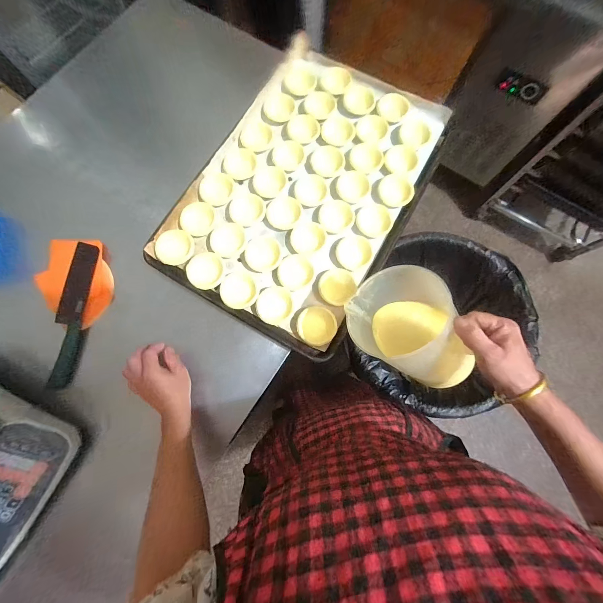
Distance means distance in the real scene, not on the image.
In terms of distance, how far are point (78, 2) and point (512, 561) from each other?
211.7cm

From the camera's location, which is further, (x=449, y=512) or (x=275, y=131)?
(x=275, y=131)

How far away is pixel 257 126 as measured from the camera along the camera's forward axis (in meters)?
0.621

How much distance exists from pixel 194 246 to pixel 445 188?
4.656ft

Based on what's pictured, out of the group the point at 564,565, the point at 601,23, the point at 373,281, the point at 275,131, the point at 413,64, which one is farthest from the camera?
the point at 413,64

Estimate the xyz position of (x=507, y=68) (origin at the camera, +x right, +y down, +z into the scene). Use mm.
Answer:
(743, -844, 1046)

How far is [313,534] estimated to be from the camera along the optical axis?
20.3 centimetres

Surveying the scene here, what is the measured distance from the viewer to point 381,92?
638 millimetres

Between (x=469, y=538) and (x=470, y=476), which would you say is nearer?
(x=469, y=538)

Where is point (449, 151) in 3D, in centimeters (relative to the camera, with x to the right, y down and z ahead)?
(72.7, -73.7, 141.9)

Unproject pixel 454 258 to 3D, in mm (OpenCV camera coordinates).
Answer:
(472, -133, 894)

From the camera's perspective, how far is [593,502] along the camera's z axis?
293mm

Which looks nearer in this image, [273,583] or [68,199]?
[273,583]

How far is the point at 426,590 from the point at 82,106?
4.091ft

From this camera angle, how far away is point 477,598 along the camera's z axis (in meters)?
0.159

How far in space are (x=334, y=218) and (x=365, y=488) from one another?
17.99 inches

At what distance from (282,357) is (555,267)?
4.769 feet

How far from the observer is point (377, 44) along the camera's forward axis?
1111mm

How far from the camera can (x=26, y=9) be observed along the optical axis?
1.187 meters

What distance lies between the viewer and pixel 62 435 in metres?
0.456

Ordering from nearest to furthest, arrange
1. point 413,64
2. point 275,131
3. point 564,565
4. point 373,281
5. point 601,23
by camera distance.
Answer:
point 564,565 → point 373,281 → point 275,131 → point 601,23 → point 413,64

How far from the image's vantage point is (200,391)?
53.8cm

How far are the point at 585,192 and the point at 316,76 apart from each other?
1227 mm
